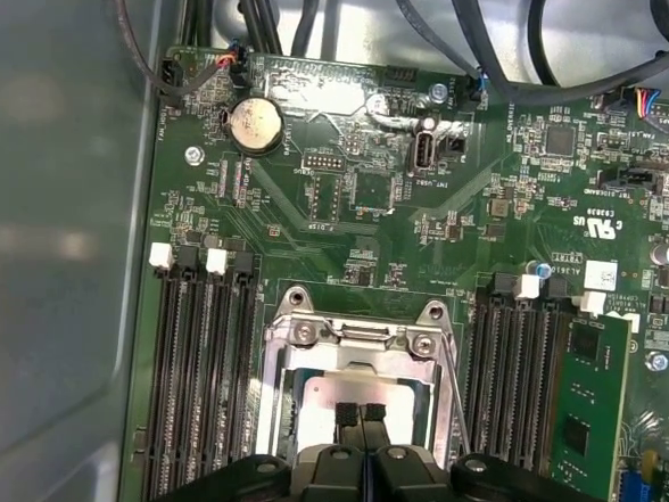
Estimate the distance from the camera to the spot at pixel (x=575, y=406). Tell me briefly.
The spot at pixel (x=575, y=406) sits about 16.6 cm away.
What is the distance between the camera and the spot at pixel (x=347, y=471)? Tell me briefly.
Maybe 10.3 cm.
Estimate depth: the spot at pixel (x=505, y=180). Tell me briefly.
I'd estimate 18.2 cm.
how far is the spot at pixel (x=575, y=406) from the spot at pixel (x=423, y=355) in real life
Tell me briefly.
Somewhere around 5.8 cm.
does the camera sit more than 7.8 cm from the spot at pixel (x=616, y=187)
Yep.
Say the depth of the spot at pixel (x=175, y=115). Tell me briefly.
The depth is 17.9 cm.
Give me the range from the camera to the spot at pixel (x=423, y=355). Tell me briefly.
About 17.4 cm from the camera.
